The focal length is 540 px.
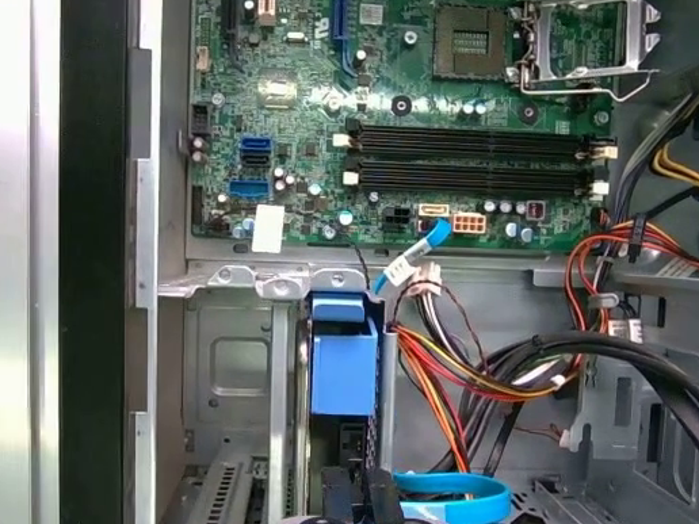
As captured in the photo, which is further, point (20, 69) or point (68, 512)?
point (20, 69)

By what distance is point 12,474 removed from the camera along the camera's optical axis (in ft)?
1.032

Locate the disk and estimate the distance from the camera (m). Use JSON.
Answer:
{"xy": [343, 366], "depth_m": 0.173}

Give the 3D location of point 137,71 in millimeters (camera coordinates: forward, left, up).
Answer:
(154, 61, 55)

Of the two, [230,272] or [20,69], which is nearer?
[230,272]

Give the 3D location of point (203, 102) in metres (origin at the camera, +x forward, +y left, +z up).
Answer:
(0.299, 0.082, 0.089)

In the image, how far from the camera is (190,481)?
289 mm

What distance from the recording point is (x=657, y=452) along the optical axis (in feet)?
1.099

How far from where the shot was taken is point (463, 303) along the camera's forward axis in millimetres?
328

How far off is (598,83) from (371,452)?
25.0 cm

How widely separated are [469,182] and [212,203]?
0.483ft

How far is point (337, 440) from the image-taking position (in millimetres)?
178

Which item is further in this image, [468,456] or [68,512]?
[468,456]

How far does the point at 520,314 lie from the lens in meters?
0.333

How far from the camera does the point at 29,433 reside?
12.38 inches

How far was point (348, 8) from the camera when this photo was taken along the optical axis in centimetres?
30.9

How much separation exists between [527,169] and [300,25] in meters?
0.154

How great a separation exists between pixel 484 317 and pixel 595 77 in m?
0.149
